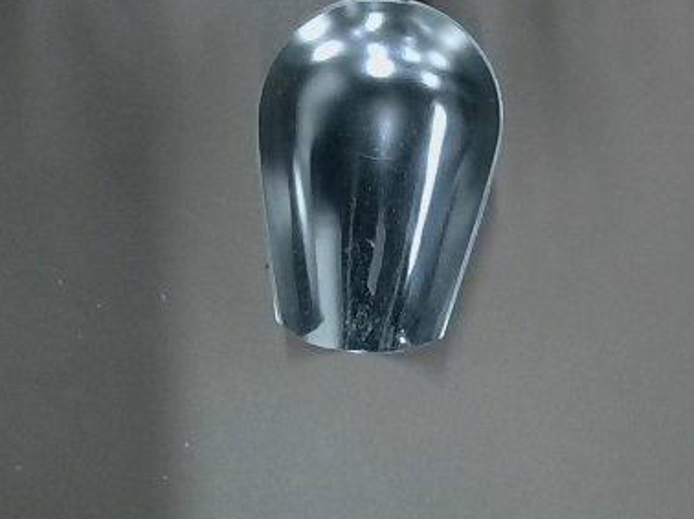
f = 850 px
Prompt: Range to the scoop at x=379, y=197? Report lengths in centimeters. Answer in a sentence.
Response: The scoop at x=379, y=197 lies at roughly 34.0cm from the camera.

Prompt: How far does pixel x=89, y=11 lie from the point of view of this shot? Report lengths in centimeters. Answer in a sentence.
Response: The distance from the camera to pixel x=89, y=11 is 36.8cm.

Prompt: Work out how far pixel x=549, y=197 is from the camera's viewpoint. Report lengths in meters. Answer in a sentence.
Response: Measured from the camera, pixel x=549, y=197 is 0.371m away.

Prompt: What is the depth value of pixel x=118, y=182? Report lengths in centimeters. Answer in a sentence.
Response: Pixel x=118, y=182 is at a depth of 36.9cm.

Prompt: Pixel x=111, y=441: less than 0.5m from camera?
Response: yes

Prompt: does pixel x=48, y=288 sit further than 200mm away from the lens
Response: yes

